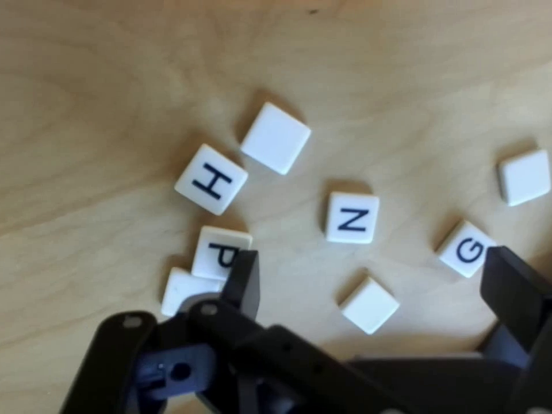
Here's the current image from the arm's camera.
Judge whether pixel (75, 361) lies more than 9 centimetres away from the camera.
yep

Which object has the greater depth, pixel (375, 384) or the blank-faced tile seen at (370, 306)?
the blank-faced tile seen at (370, 306)

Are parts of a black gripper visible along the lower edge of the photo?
Yes, parts of a black gripper are visible along the lower edge.

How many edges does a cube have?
A cube has twelve edges.

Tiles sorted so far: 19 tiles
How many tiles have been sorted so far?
So far, 19 tiles have been sorted.

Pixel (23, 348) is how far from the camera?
16.0 centimetres

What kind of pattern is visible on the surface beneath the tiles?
Wood grain

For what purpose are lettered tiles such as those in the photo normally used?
They are normally used for forming words, as in a word game.

